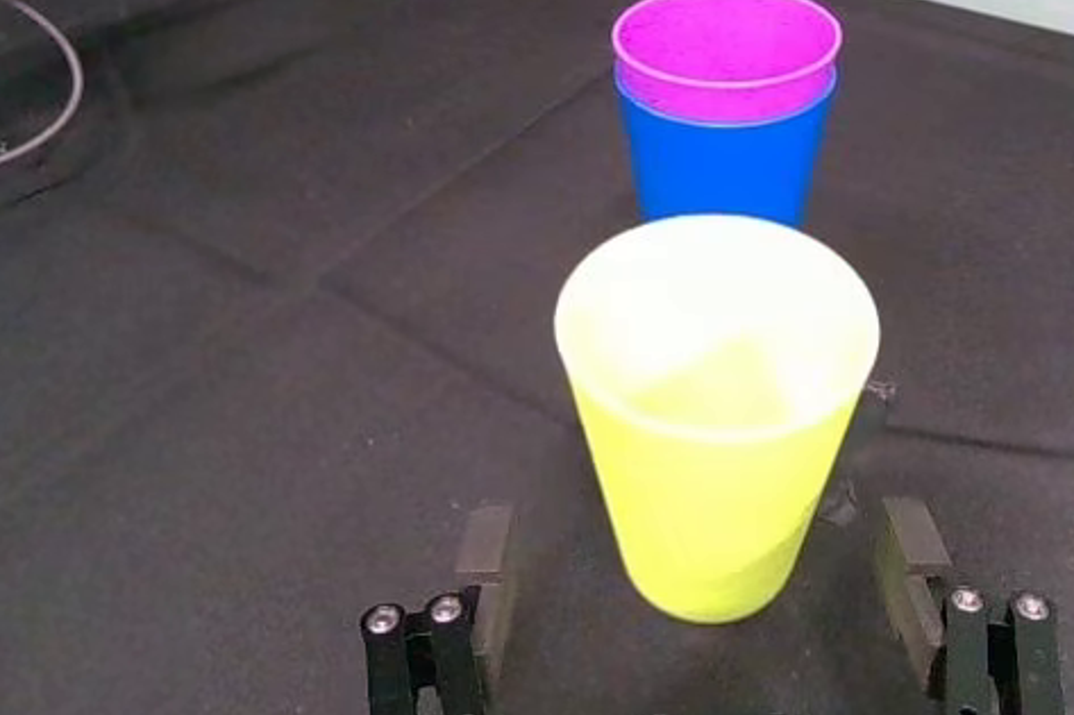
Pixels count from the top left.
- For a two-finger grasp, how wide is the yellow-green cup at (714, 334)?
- About 2.2 inches.
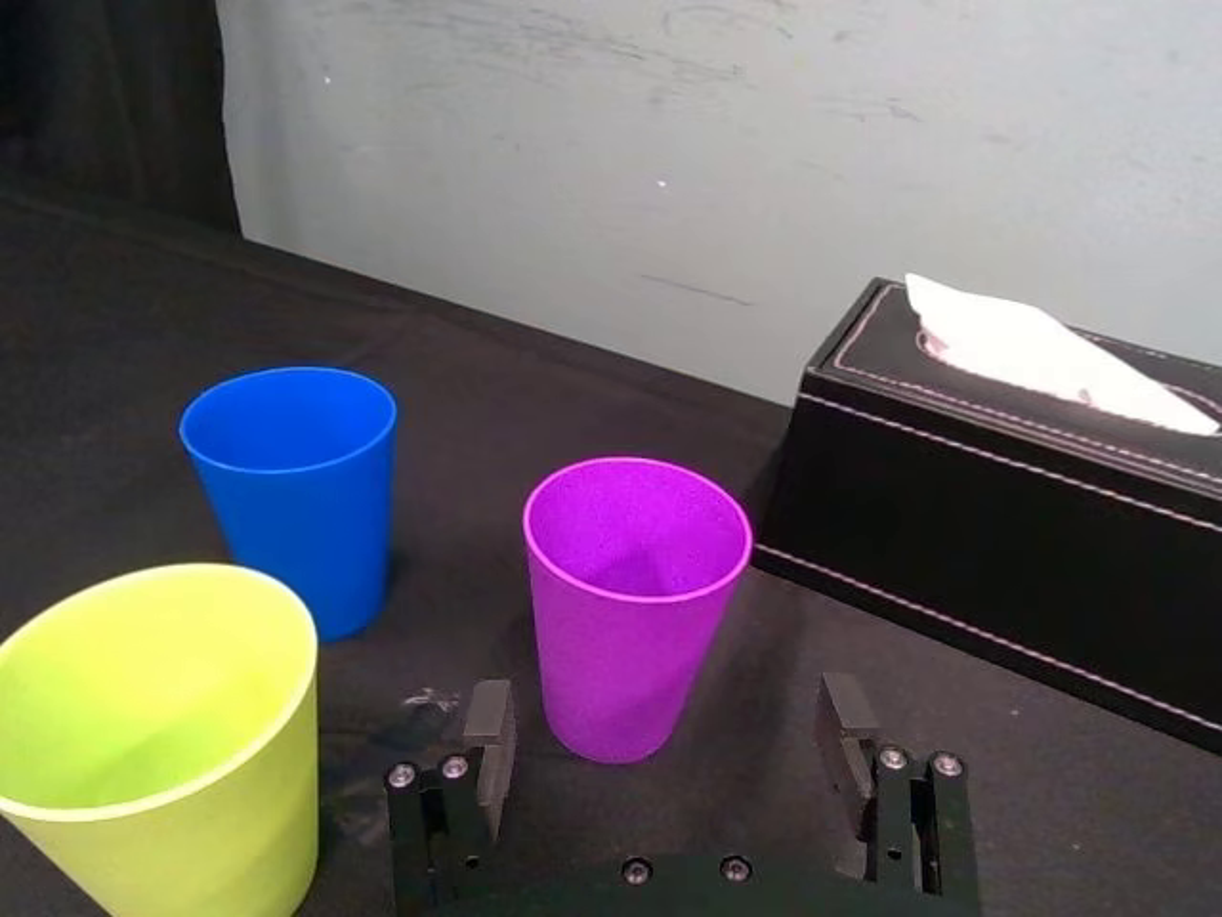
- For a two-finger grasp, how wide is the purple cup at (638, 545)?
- About 2.2 inches.
